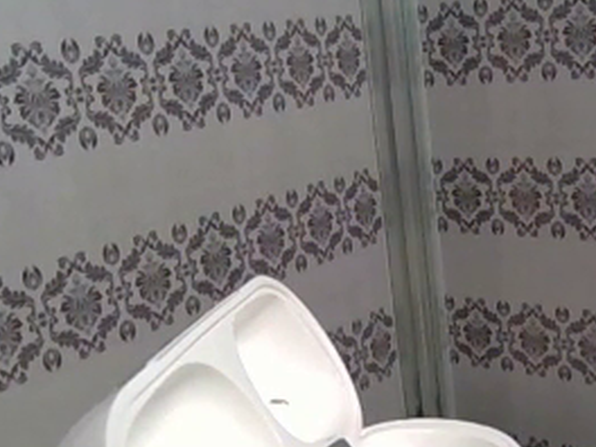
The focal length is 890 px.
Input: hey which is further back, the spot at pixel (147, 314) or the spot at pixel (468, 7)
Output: The spot at pixel (468, 7).
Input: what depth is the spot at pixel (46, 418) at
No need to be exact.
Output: Approx. 59cm.
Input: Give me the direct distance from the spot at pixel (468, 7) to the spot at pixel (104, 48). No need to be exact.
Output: Approx. 31cm.
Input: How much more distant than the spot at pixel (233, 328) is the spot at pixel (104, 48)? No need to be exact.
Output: Approx. 53cm.
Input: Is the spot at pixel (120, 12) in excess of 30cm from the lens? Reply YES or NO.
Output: YES.
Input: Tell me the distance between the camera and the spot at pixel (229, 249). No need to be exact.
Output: Approx. 70cm.
